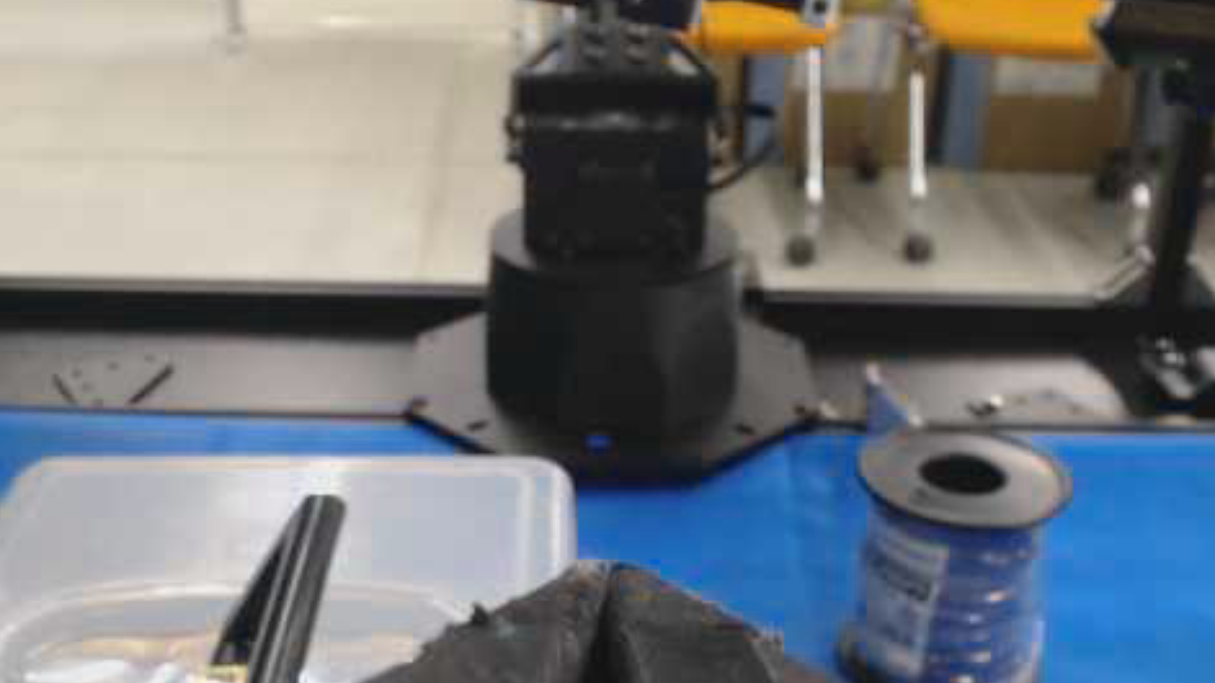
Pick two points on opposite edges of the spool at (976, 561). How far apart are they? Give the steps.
Physical span: about 6.7 cm
Endpoints: (862, 541), (1042, 573)
Span in the image = sqrt((1042 - 862)^2 + (573 - 541)^2) = 183 px
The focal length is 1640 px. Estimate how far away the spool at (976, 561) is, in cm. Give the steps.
Distance from the camera = focal length * physical span / span in the image = 1640 * 6.7 / 183 = 60.0 cm
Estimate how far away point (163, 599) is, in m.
0.649
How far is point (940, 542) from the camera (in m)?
0.585
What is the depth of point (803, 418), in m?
0.799
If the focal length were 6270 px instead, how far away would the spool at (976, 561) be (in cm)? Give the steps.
Distance from the camera = focal length * physical span / span in the image = 6270 * 6.7 / 183 = 229.6 cm
